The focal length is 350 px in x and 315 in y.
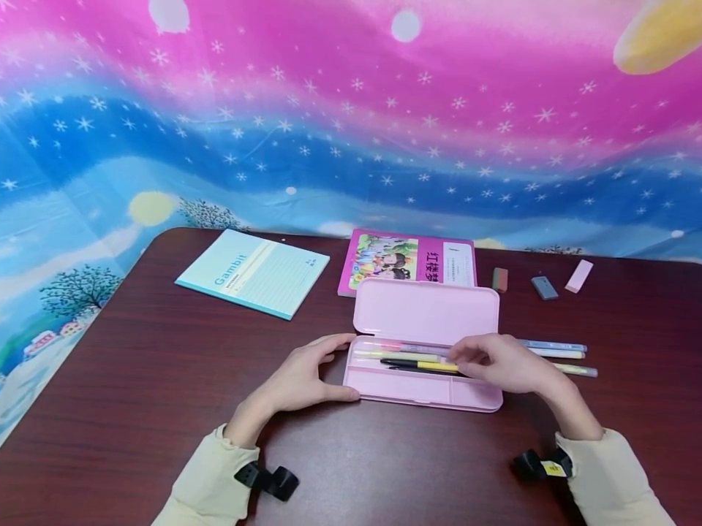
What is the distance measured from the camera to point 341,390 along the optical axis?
0.419 m

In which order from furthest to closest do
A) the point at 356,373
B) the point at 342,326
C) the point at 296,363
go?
the point at 342,326, the point at 356,373, the point at 296,363

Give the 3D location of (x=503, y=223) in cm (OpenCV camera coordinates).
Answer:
(25.4, -7.4, 56.8)

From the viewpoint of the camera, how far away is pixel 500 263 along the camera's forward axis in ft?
2.213

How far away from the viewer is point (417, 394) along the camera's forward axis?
435mm

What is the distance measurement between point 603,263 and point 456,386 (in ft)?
1.329

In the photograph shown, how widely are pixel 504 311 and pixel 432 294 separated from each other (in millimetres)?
142

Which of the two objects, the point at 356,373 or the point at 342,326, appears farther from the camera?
the point at 342,326

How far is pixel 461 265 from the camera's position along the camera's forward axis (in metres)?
0.579

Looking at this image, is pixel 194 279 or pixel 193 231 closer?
pixel 194 279

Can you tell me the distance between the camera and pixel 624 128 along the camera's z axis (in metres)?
0.379

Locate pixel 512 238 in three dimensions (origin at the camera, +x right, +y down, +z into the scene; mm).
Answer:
(287, -49, 606)

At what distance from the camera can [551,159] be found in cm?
42.5

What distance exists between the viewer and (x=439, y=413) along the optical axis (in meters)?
0.432

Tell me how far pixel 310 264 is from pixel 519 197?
34.6 centimetres

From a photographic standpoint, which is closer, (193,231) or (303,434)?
(303,434)

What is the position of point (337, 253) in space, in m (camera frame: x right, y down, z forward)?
(-0.022, -0.018, 0.615)

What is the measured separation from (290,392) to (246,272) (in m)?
0.263

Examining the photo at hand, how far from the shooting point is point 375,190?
0.534m

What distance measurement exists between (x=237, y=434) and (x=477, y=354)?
301 millimetres

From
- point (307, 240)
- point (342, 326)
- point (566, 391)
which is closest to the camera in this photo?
point (566, 391)

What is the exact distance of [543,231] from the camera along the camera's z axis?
58.6 cm

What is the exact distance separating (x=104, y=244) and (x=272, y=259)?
0.833ft
